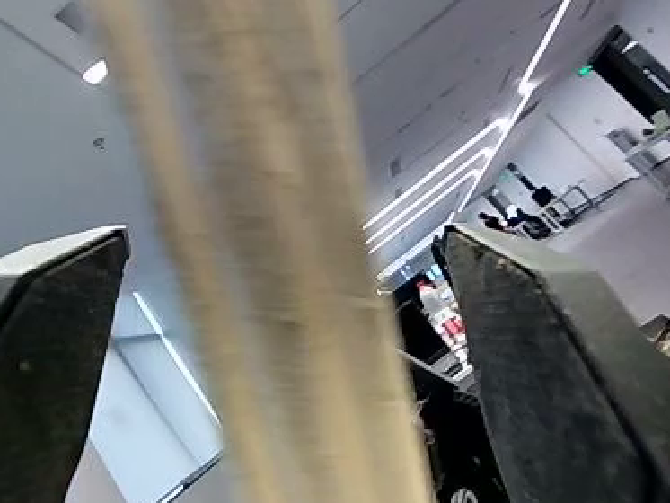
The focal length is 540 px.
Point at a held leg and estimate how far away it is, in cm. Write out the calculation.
Pixel: (252, 257)
Opposite edges: (180, 280), (364, 224)
Apparent span = √((364 − 180)² + (280 − 224)²) = 192 px
Real span ≈ 3.3 cm
Depth = focal length × real span ÷ apparent span = 540 × 3.3 ÷ 192 = 9.3 cm
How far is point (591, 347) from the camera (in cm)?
6.1
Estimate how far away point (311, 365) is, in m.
0.094
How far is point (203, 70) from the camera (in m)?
0.089
